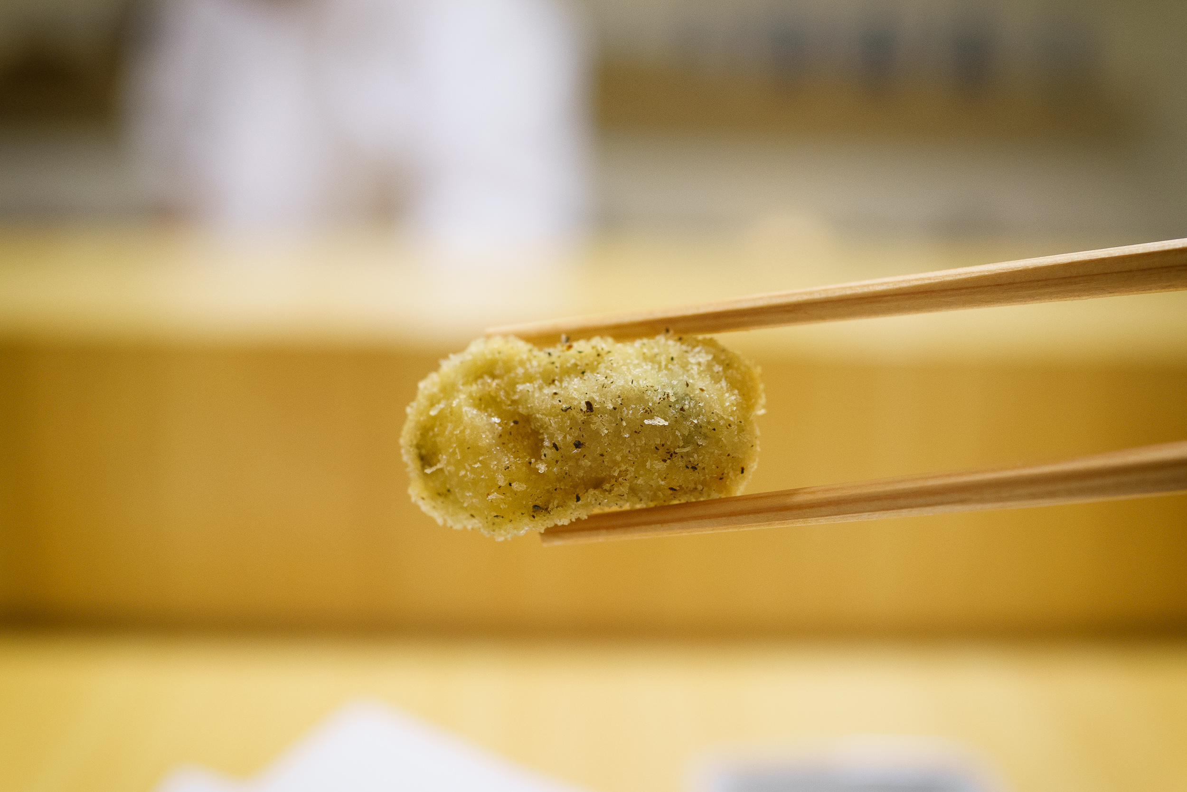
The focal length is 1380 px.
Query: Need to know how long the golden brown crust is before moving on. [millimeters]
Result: around 48mm
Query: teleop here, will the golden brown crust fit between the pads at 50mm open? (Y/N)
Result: Y
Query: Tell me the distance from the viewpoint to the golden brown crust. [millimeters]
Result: around 183mm
